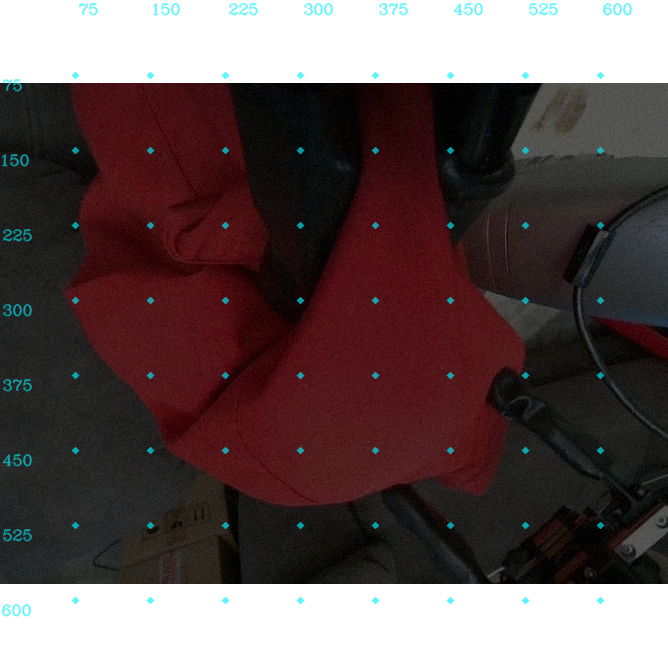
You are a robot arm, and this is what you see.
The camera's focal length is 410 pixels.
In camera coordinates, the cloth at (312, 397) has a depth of 6.9 cm.
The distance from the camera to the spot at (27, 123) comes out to 23.9 cm.
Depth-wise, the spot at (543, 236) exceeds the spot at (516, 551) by 4.1 cm.
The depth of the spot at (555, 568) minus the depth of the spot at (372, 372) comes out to 12.7 cm.
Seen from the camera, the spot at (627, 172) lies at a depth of 22.9 cm.
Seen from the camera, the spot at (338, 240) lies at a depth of 6.1 cm.
